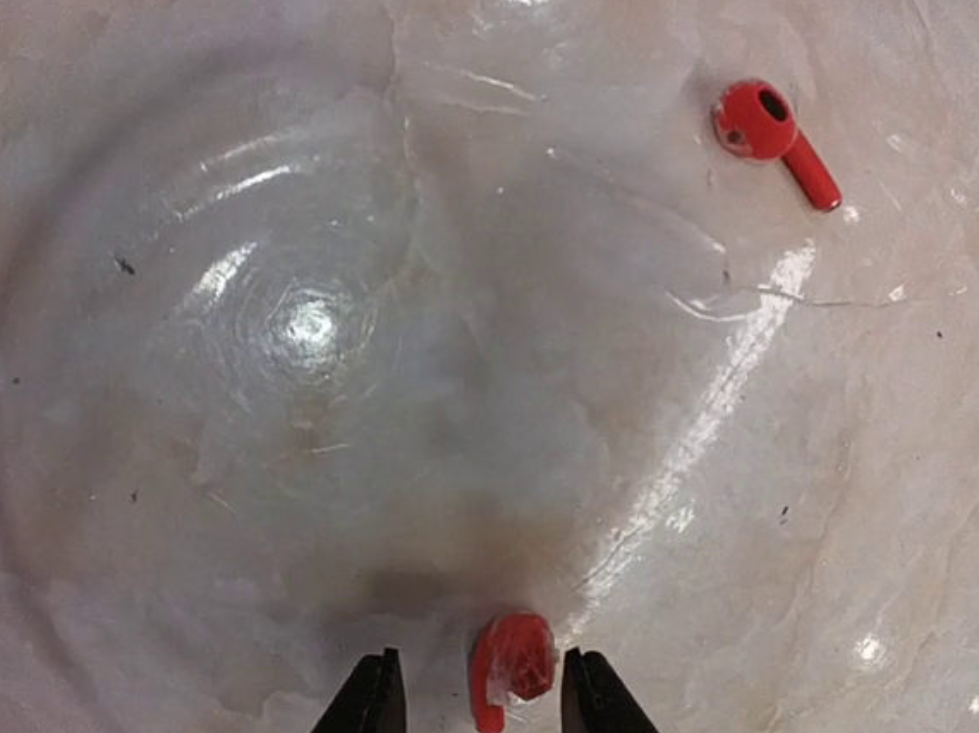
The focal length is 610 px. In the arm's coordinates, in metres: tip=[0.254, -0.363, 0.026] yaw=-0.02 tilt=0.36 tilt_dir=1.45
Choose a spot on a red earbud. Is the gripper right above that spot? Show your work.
Red earbud: pixel (753, 115)
Going straight down, the gripper lands at: (477, 631)
Offset right in the image ≈ 0.049 m
Offset up in the image ≈ 0.095 m
Image right, in the arm's axes = (cos(yaw), sin(yaw)) = (cos(-0.02), sin(-0.02)) = (1.000, -0.020)
Image up, in the arm's axes = (-sin(yaw), cos(yaw)) = (0.020, 1.000)
Move = offset right × image right + offset up × image up = 0.049 × (1.000, -0.020) + 0.095 × (0.020, 1.000) = (0.051, 0.094) m
Goal = tip + move = (0.254, -0.363) + (0.051, 0.094) = (0.305, -0.269) m
Distance to move = √(0.051² + 0.094²) = 0.107 m
Lined up (within 0.02 m)? 0.107 ≥ 0.02, so no
